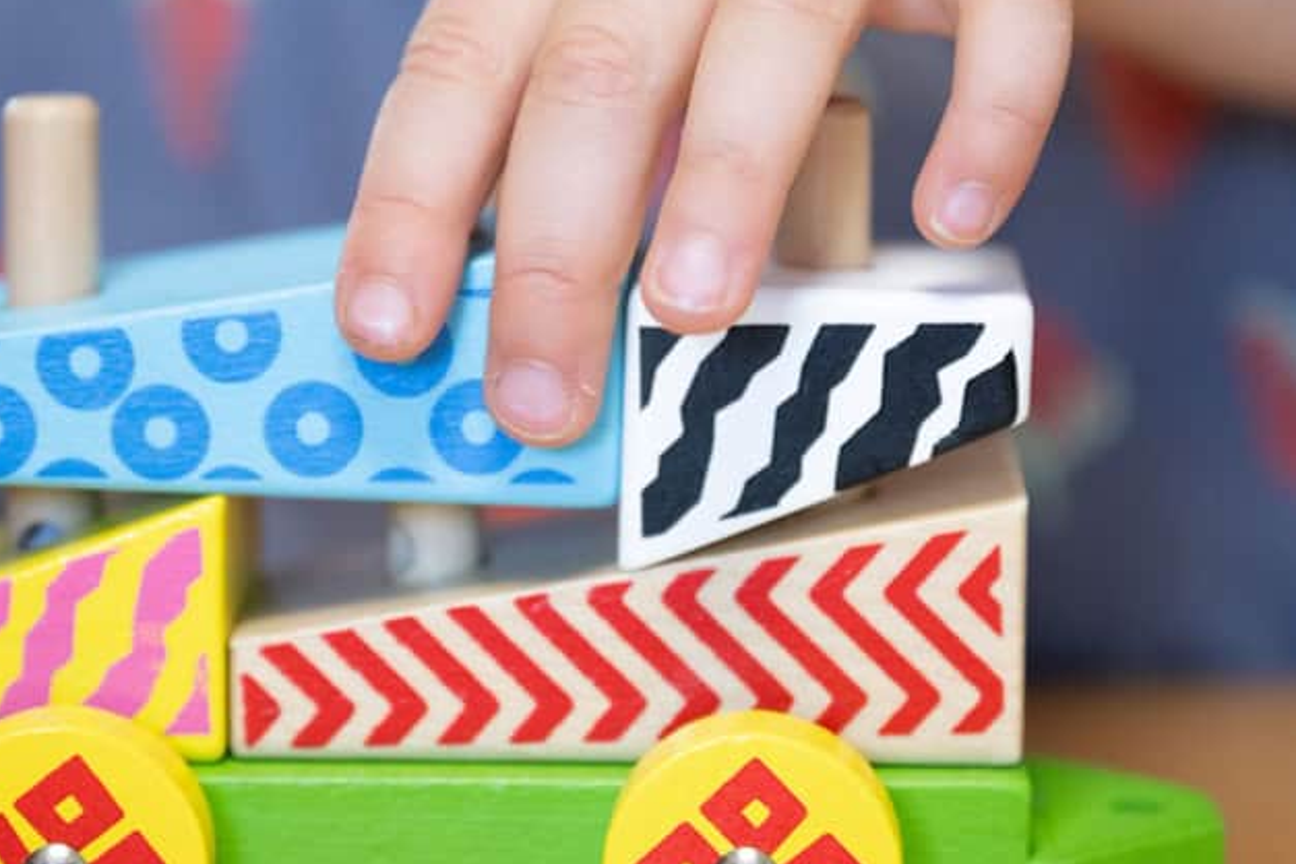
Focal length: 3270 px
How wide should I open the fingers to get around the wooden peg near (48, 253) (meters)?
0.009

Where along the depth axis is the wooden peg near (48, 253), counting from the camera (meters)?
0.294

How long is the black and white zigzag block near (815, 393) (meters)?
0.037

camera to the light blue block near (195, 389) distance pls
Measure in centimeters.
28.0

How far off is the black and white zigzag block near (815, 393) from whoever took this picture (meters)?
0.275

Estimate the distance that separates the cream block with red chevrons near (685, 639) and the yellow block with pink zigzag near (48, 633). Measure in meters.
0.055

